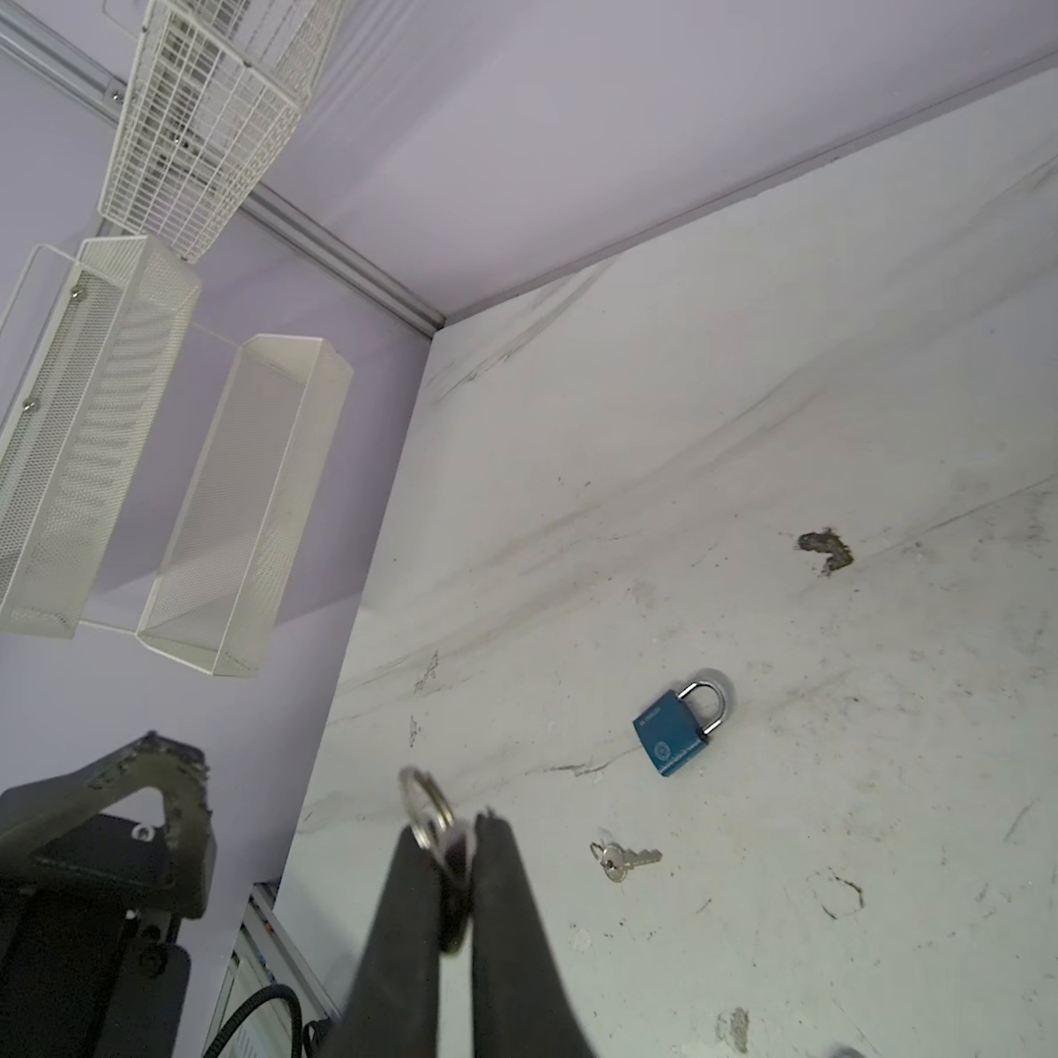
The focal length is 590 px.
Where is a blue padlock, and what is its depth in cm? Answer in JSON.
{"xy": [677, 733], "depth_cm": 36.9}
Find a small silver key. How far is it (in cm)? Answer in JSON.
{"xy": [450, 860], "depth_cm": 8.5}
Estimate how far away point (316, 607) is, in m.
0.76
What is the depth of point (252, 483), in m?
0.67
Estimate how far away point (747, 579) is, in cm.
38.0
